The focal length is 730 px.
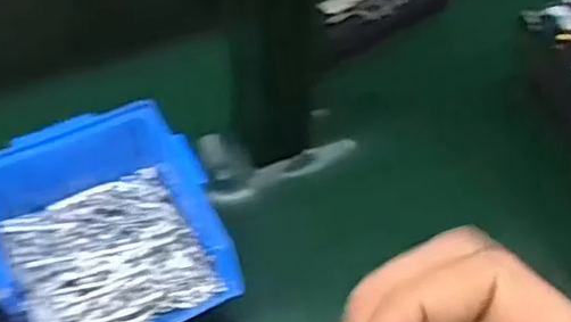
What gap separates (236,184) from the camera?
501mm

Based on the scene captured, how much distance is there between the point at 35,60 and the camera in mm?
1108

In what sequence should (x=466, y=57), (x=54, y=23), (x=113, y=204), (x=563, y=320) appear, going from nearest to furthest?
1. (x=563, y=320)
2. (x=113, y=204)
3. (x=466, y=57)
4. (x=54, y=23)

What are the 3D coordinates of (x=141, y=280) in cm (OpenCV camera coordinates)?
(-8.5, 7.1, 43.2)

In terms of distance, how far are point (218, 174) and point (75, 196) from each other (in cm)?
9.6

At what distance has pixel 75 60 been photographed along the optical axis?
1.125 meters

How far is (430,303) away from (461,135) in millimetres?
503

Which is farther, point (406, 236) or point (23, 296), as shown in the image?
point (406, 236)

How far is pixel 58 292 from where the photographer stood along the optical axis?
1.399ft

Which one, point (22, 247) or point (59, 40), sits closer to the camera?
point (22, 247)

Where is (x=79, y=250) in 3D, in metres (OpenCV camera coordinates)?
(-0.125, 0.054, 0.443)

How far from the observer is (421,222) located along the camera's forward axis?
685 millimetres

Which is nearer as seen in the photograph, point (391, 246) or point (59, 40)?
point (391, 246)

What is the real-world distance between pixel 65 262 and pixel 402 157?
359 millimetres

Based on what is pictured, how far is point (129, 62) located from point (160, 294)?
2.523ft

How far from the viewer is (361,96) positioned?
0.705 meters

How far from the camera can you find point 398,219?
69.6 cm

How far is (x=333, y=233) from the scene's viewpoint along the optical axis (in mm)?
714

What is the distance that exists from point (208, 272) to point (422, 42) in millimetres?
352

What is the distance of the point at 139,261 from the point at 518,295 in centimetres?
29.7

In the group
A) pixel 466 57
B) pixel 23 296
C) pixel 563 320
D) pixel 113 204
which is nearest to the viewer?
pixel 563 320

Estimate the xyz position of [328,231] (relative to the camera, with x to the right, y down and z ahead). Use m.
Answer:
(0.042, 0.069, 0.716)

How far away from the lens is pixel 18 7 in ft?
3.497
